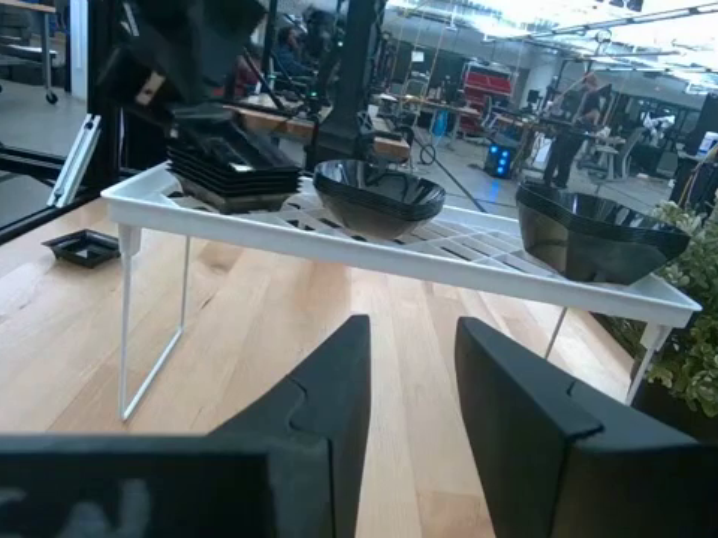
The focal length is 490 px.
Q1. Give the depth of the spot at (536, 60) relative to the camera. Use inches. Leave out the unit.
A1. 154

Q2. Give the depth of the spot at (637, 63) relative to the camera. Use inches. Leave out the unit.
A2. 153

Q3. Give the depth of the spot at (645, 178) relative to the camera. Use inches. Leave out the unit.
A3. 160

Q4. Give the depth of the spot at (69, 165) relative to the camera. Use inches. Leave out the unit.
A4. 25

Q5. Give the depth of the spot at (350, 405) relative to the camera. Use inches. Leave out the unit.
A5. 3

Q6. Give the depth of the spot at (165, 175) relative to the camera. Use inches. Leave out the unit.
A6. 12

